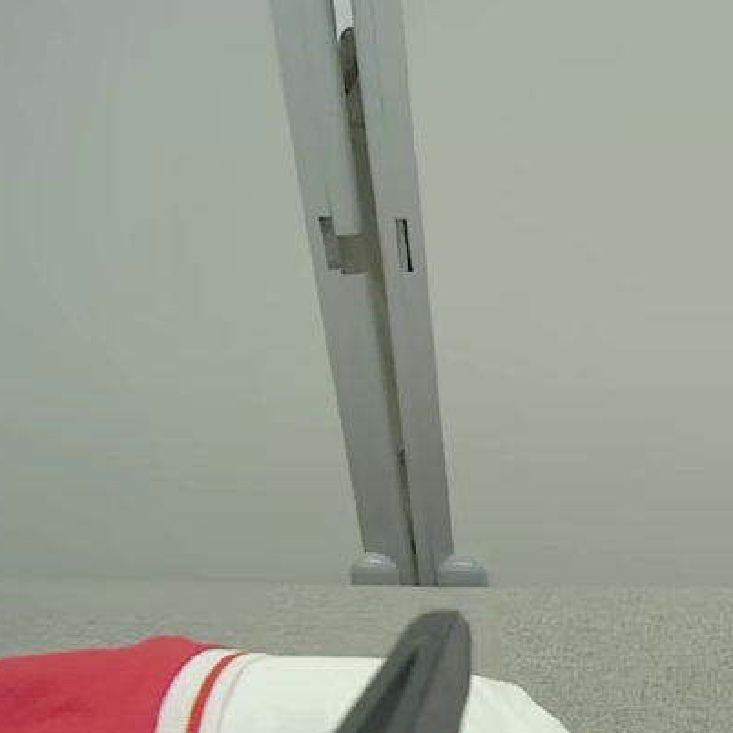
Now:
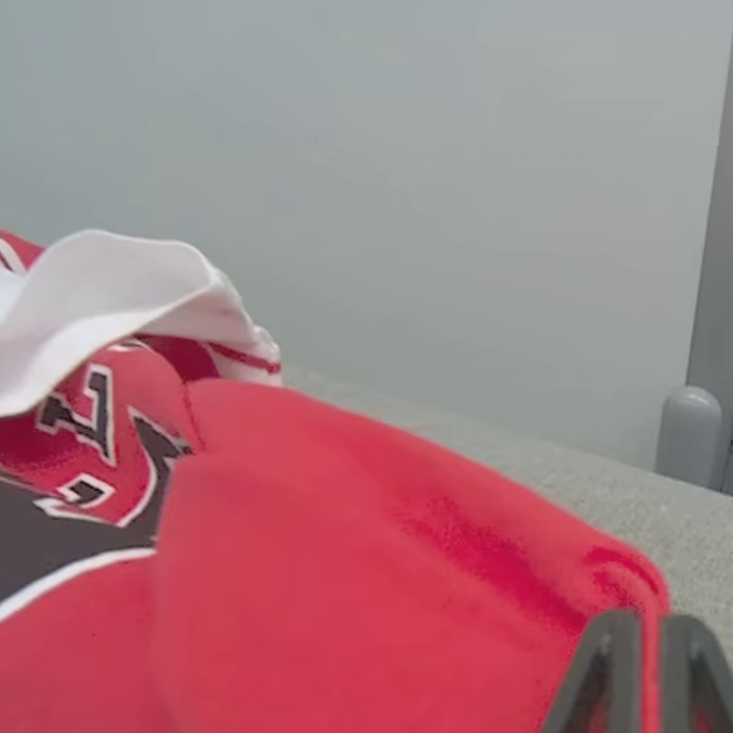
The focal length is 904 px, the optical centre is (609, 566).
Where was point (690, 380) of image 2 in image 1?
[366, 548]
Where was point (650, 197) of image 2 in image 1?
[296, 424]
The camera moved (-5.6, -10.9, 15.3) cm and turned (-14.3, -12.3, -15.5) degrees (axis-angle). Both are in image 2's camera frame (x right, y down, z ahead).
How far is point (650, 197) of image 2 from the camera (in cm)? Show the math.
Same point in image 1: (296, 424)
Lens distortion: small
Corrected for the turn = (296, 424) rotated by (14.3, 12.3, 15.5) degrees = (565, 135)
Parallax in x = 565 - 650 = -85 px
Pixels from centre = 565 - 609 = -44 px
Depth = (focal length * move right - pixels from centre * move ahead) / parallax = (904 * (-5.6) - (-44) * 15.3) / (-85) = (-5062.4 - (-673.2)) / (-85) = -4389.2 / (-85) = 51.6 cm
